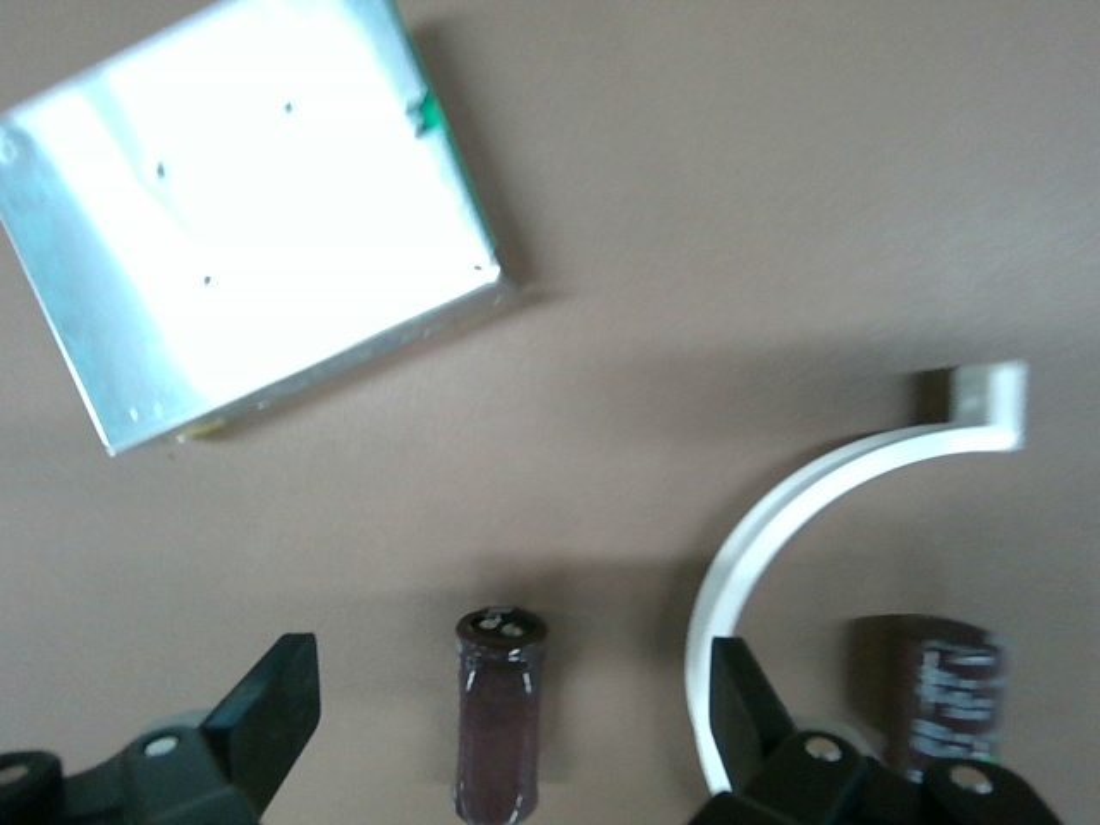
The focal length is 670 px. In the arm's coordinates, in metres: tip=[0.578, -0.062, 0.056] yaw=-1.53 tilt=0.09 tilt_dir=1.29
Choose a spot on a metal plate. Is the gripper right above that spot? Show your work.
Metal plate: at (241, 207)
Where the gripper would land: (541, 589)
Offset right in the image ≈ -0.078 m
Offset up in the image ≈ 0.121 m
Image right, in the arm's axes = (cos(yaw), sin(yaw)) = (cos(-1.53), sin(-1.53)) = (0.041, -0.999)
Image up, in the arm's axes = (-sin(yaw), cos(yaw)) = (0.999, 0.041)
Move = offset right · image right + offset up · image up = -0.078 · (0.041, -0.999) + 0.121 · (0.999, 0.041) = (0.118, 0.083) m
Goal = tip + move = (0.578, -0.062) + (0.118, 0.083) = (0.696, 0.021) m
Length of the move = √(0.118² + 0.083²) = 0.144 m
Lined up (within 0.02 m)? 0.144 ≥ 0.02, so no
